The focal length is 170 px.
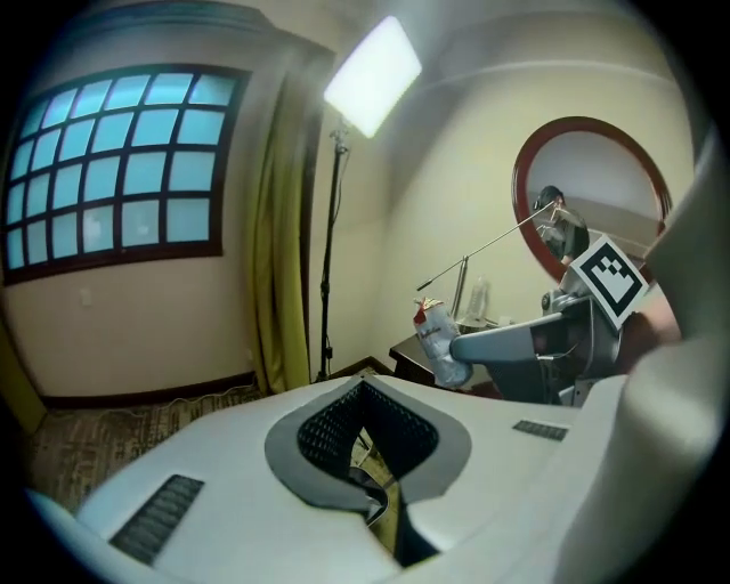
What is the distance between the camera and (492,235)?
0.684 metres

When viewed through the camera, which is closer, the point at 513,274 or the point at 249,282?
the point at 513,274

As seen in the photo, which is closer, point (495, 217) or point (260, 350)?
point (495, 217)

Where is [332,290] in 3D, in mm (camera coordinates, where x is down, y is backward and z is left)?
(12, -1024, 175)

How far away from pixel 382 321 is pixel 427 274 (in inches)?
19.69

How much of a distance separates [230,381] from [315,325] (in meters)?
0.737

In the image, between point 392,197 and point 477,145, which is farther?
point 392,197

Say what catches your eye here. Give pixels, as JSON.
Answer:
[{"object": "crumpled wrapper", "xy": [439, 335]}]

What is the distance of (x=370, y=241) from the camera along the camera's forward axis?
1.109m

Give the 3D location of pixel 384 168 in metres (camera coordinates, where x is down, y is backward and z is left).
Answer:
(-0.817, -1.027, -0.158)

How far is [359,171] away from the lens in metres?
0.924

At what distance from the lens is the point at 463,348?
0.134 metres

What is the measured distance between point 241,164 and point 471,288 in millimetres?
1378

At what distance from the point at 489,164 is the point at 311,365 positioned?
5.056 feet

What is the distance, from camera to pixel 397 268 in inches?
44.59

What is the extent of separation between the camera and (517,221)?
0.534m

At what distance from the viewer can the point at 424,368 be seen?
0.399 metres

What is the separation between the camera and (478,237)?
0.735 meters
